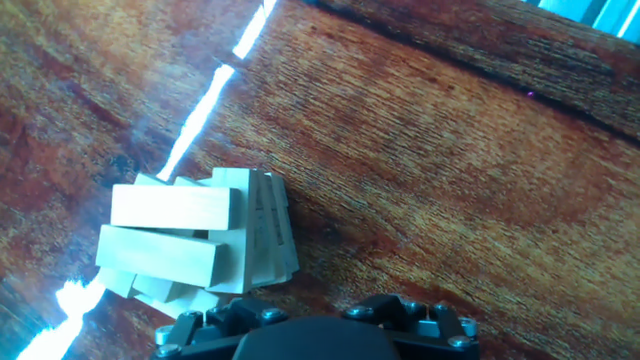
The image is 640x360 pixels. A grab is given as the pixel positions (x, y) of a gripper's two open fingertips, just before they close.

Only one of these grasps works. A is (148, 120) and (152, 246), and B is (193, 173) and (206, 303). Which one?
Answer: B

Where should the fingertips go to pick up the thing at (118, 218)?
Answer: [[190, 170], [197, 296]]

